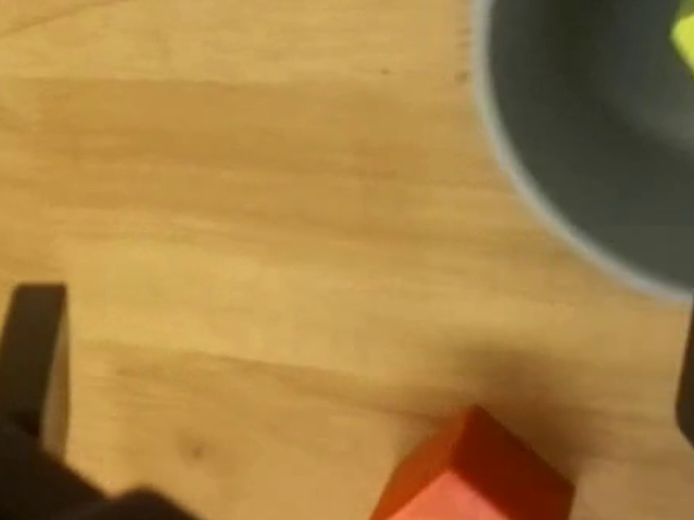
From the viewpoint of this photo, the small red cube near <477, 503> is 0.268 meters away.
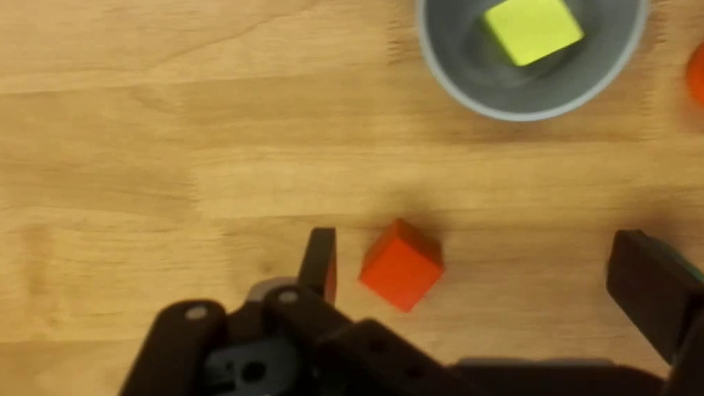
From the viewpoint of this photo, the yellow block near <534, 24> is 0.212 meters away.
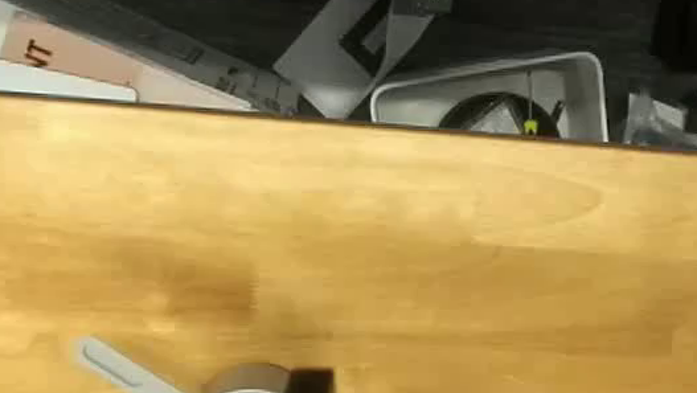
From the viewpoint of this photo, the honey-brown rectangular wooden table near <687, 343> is 0.668 meters away.
